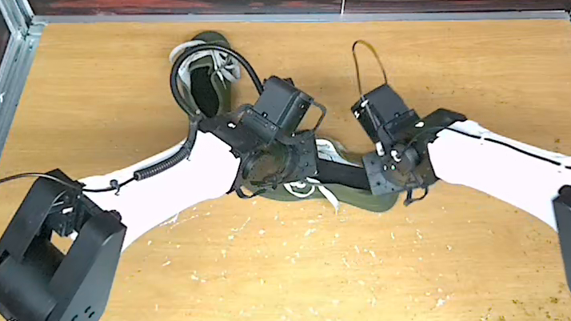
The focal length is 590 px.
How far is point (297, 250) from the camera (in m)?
0.909
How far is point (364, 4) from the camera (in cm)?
124.1
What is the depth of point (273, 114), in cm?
70.7
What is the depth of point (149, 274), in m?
0.896
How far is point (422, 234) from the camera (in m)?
0.928
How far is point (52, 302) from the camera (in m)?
0.471
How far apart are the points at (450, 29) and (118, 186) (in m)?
0.866
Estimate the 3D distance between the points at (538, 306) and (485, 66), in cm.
46.0
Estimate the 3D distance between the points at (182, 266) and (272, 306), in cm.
14.9
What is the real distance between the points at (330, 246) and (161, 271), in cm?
26.3
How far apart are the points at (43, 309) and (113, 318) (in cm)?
42.3
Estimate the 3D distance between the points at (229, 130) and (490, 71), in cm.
67.5
